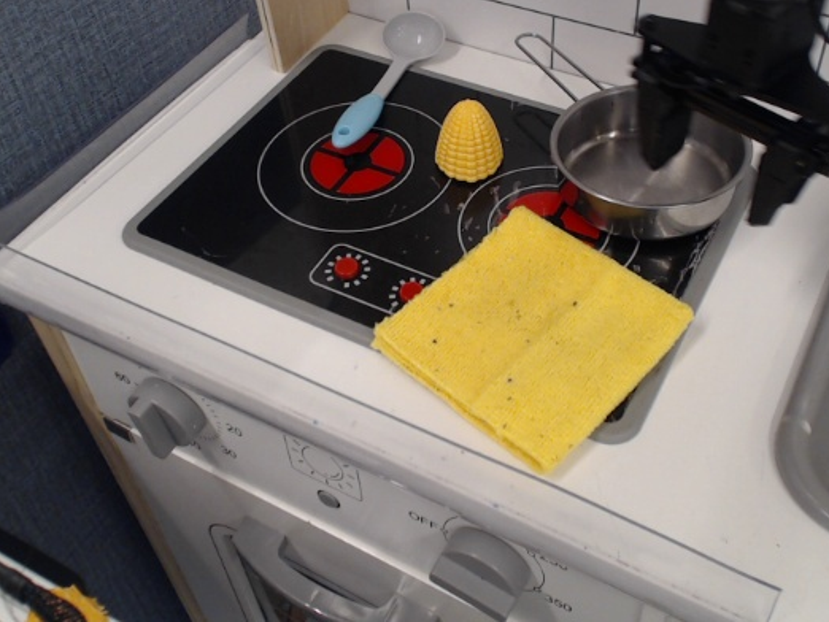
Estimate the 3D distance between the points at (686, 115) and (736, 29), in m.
0.079
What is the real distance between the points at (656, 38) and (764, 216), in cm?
8.9
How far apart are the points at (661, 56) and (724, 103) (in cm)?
3.6
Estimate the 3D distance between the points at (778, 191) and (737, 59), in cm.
5.8
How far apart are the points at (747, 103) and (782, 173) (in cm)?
3.6
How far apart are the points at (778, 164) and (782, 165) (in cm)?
0.1
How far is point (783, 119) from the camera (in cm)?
40.1
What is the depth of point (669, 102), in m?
0.430
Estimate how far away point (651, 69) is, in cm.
42.1
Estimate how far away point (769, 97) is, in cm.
38.3
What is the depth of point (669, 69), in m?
0.422
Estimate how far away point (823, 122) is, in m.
0.375
